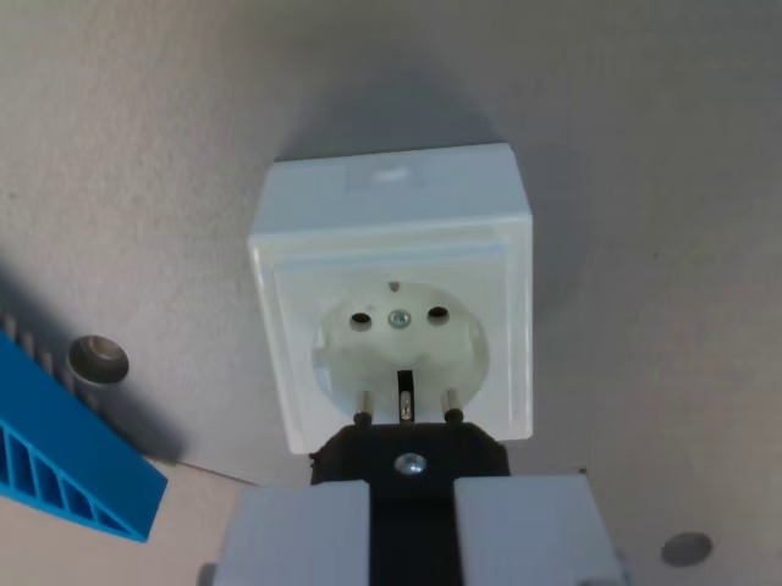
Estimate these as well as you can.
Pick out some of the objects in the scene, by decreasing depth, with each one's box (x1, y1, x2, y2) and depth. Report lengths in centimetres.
- blue plastic part: [0, 335, 167, 542], 20.8 cm
- white power socket: [249, 144, 533, 453], 15.7 cm

